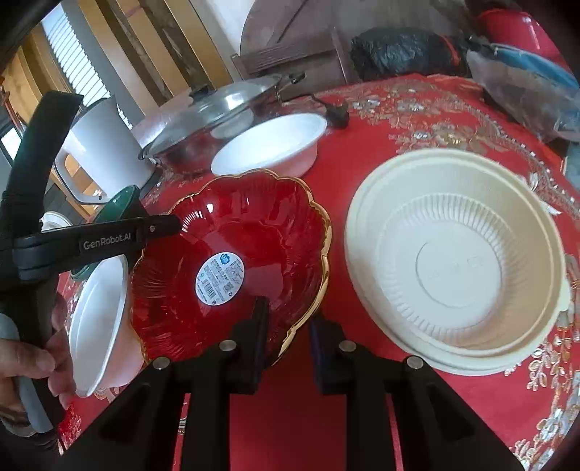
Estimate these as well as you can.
Operator: Camera distance of the spot at (290,434)?
Robot: 10.0 cm
Operator: Work out how far the spot at (104,163) is from the spot at (290,434).
Robot: 50.3 cm
Operator: Please tell me the depth of the spot at (104,163) as seen from the camera.
Robot: 30.9 cm
Operator: Is it more than 65 cm from the camera to the spot at (128,141)? Return a boolean.
Robot: false
Operator: Between the spot at (419,156) and the spot at (420,191), how far is it?
Robot: 2.7 cm
Operator: The spot at (419,156) is less than 22 cm from camera, true? Return a boolean.
Robot: true
Operator: Depth estimate for the spot at (211,208), please.
Robot: 18.0 cm
